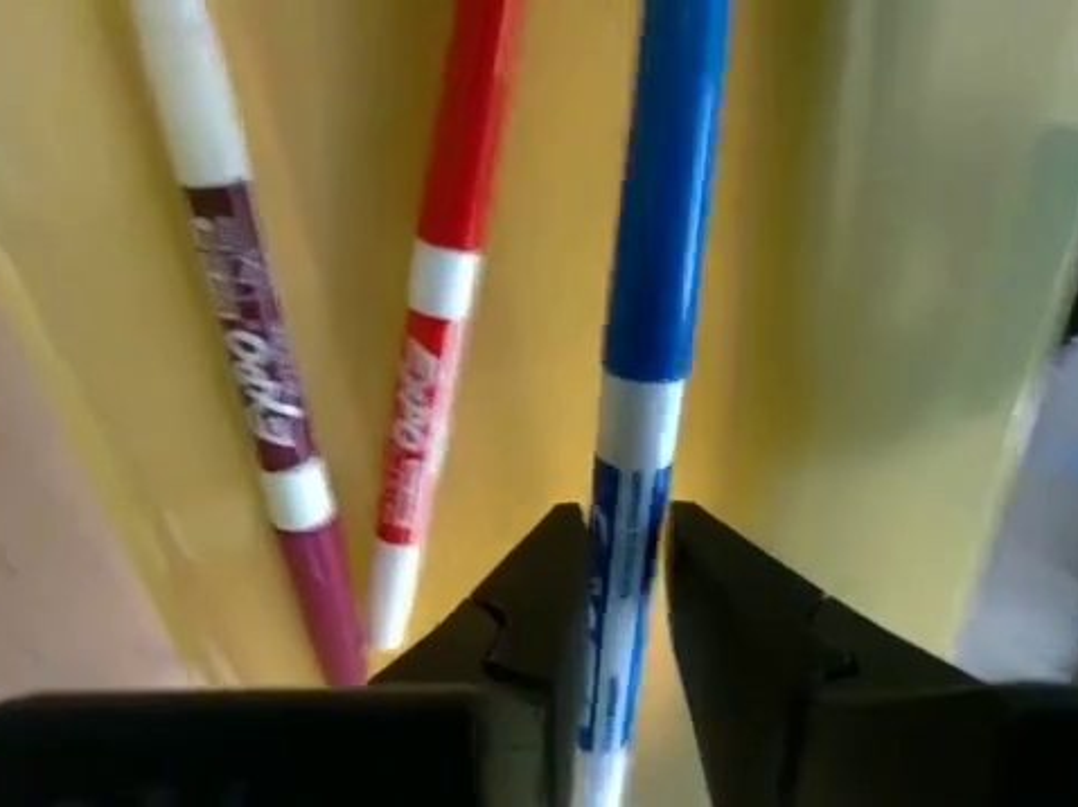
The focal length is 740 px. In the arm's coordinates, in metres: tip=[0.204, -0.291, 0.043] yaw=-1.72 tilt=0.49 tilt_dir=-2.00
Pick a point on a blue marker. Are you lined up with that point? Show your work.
Blue marker: at (621, 555)
Where the gripper would land: (502, 398)
Error right in the image ≈ -0.010 m (measured parallel to the ground, though from here the point appears right of the landing spot)
Error up in the image ≈ 0.009 m (measured parallel to the ground, though from here the point appears below the landing spot)
Image right, in the arm's axes = (cos(yaw), sin(yaw)) = (cos(-1.72), sin(-1.72)) = (-0.149, -0.989)
Image up, in the arm's axes = (-sin(yaw), cos(yaw)) = (0.989, -0.149)
Move = error right × image right + error up × image up = -0.010 × (-0.149, -0.989) + 0.009 × (0.989, -0.149) = (0.010, 0.009) m
New position = tip + move = (0.204, -0.291) + (0.010, 0.009) = (0.214, -0.282) m
Length of the move = √(0.010² + 0.009²) = 0.013 m
Lined up (within 0.02 m)? 0.013 < 0.02, so yes
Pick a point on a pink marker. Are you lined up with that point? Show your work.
Pink marker: at (190, 82)
Where the gripper would land: (502, 398)
Error right in the image ≈ -0.046 m
Error up in the image ≈ 0.061 m
Image right, in the arm's axes = (cos(yaw), sin(yaw)) = (cos(-1.72), sin(-1.72)) = (-0.149, -0.989)
Image up, in the arm's axes = (-sin(yaw), cos(yaw)) = (0.989, -0.149)
Move = error right × image right + error up × image up = -0.046 × (-0.149, -0.989) + 0.061 × (0.989, -0.149) = (0.067, 0.036) m
New position = tip + move = (0.204, -0.291) + (0.067, 0.036) = (0.271, -0.255) m
Length of the move = √(0.067² + 0.036²) = 0.076 m
Lined up (within 0.02 m)? 0.076 ≥ 0.02, so no
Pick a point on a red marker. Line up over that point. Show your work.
Red marker: at (461, 116)
Where the gripper would land: (502, 398)
Error right in the image ≈ -0.008 m
Error up in the image ≈ 0.054 m
Image right, in the arm's axes = (cos(yaw), sin(yaw)) = (cos(-1.72), sin(-1.72)) = (-0.149, -0.989)
Image up, in the arm's axes = (-sin(yaw), cos(yaw)) = (0.989, -0.149)
Move = error right × image right + error up × image up = -0.008 × (-0.149, -0.989) + 0.054 × (0.989, -0.149) = (0.055, 0.000) m
New position = tip + move = (0.204, -0.291) + (0.055, 0.000) = (0.259, -0.291) m
Length of the move = √(0.055² + 0.000²) = 0.055 m
Lined up already (within 0.02 m)? 0.055 ≥ 0.02, so no
